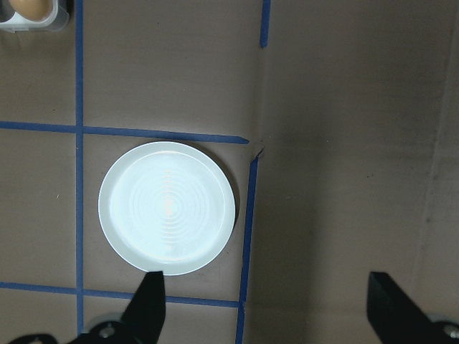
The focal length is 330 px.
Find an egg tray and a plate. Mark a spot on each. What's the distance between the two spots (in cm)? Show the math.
Egg tray: pixel (26, 21), depth ≈ 39.2 cm
Plate: pixel (166, 208), depth ≈ 44.8 cm
Difference across the image ≈ 27.6 cm
Depth difference = 44.8 − 39.2 = 5.6 cm
Straight-line distance = √(difference across the image² + depth difference²) = √(27.6² + 5.6²) = 28.2 cm
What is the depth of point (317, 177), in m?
0.44
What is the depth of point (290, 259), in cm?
45.8
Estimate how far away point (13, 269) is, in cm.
47.6
